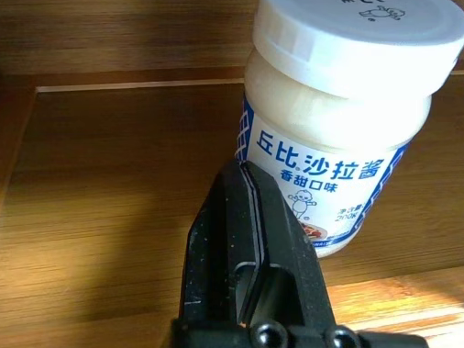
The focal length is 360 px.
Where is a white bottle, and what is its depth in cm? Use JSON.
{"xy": [357, 45], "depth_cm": 8.0}
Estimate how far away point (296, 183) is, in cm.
10.5
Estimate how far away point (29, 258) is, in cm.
13.0
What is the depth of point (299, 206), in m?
0.111
